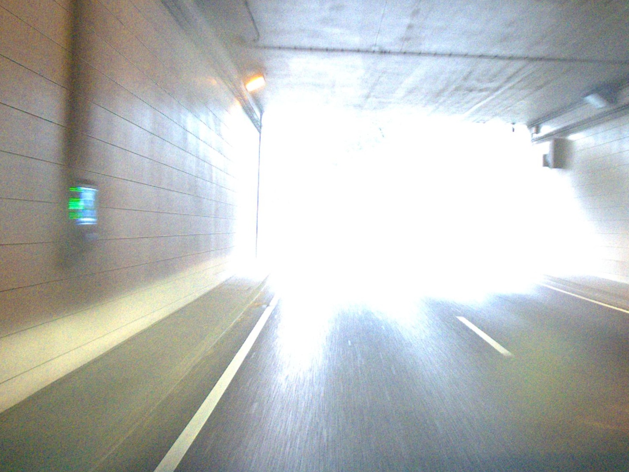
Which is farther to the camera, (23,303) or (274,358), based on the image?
(274,358)

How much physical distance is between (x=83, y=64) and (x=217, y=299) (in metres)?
6.48

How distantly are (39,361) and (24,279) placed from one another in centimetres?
68

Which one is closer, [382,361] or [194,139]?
[382,361]

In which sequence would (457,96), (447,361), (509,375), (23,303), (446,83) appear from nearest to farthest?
(23,303) < (509,375) < (447,361) < (446,83) < (457,96)

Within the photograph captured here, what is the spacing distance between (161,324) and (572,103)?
14.0m

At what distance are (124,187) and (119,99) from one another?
2.81ft

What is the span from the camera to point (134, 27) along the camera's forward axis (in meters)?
7.83

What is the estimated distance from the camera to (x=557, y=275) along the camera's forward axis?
17.7 metres

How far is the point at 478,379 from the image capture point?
22.8ft

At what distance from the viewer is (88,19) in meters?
6.39

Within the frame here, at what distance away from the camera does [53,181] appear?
567cm

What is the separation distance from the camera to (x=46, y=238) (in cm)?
561

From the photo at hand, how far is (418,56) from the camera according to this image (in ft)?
47.8

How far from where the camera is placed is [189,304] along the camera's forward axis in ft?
37.2

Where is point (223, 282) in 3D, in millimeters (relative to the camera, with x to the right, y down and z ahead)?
(-1861, 907, 14897)

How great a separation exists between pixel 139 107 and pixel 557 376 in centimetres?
525

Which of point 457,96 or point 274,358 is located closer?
point 274,358

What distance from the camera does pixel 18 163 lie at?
5104 millimetres

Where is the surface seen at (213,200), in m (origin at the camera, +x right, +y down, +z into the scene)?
(-1.85, -0.62, 13.29)

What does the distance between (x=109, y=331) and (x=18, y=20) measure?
323cm

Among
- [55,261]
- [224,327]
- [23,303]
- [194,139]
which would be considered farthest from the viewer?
[194,139]

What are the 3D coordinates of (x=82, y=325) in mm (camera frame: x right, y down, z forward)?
(-2041, 752, 6517)
